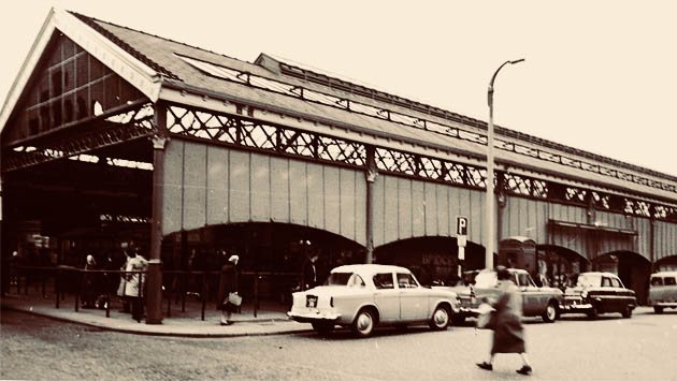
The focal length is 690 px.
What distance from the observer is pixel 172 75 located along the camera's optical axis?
1831cm

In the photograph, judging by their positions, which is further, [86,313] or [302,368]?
[86,313]

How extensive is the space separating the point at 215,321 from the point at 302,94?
8.80 metres

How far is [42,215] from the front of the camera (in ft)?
105

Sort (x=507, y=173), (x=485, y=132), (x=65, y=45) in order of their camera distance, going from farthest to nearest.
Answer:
(x=485, y=132), (x=507, y=173), (x=65, y=45)

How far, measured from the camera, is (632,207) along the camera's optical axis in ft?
132

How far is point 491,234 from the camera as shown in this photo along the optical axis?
22047mm

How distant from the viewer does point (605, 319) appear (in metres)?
25.9

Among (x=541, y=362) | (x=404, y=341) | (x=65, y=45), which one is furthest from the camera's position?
(x=65, y=45)

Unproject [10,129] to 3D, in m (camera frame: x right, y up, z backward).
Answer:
(-12.70, 2.37, -26.75)

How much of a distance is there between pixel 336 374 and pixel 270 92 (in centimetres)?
1347

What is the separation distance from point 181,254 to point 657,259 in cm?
2873

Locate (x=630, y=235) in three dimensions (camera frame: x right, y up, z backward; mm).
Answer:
(16526, -2557, -39156)

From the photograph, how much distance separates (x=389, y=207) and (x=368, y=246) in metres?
1.82

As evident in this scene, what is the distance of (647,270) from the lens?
4228cm

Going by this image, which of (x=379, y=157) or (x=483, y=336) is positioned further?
(x=379, y=157)

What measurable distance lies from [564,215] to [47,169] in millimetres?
23618

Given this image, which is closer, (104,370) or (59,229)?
(104,370)

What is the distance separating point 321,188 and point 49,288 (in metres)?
16.0

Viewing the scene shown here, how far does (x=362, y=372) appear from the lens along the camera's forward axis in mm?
10867

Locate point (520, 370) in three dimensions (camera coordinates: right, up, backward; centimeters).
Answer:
(295, -292, -1119)

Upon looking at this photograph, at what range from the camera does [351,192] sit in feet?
75.5

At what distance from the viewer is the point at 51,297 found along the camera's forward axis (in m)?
25.1
